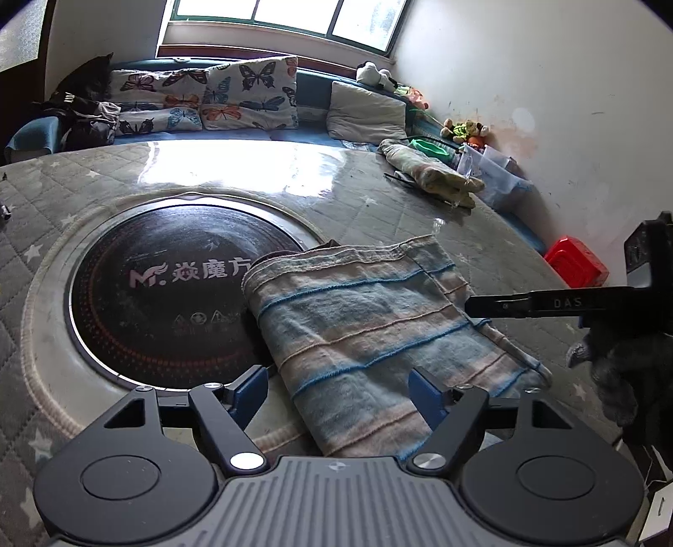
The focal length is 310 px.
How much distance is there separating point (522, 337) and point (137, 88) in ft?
6.31

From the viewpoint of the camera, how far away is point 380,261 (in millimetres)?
278

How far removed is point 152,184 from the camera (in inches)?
12.86

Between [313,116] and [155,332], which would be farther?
[313,116]

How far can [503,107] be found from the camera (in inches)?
63.40

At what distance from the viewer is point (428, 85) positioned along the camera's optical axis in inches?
83.32

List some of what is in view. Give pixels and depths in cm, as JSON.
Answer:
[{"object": "red stool", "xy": [576, 261], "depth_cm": 115.4}, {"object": "black round hotplate", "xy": [160, 294], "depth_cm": 22.5}]

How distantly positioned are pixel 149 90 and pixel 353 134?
128.6cm

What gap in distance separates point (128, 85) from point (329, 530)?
76.70 inches

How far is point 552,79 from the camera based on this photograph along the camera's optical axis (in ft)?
4.06

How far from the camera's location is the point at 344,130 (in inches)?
71.02

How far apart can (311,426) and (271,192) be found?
0.30 meters

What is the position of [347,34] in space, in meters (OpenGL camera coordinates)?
(0.057, 2.400, -2.118)

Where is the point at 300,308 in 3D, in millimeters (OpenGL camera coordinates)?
(-28, -8, -217)

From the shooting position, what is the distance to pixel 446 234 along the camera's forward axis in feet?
1.47

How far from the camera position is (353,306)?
23.0 cm

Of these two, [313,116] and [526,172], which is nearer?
[526,172]

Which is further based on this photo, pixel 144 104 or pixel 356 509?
pixel 144 104
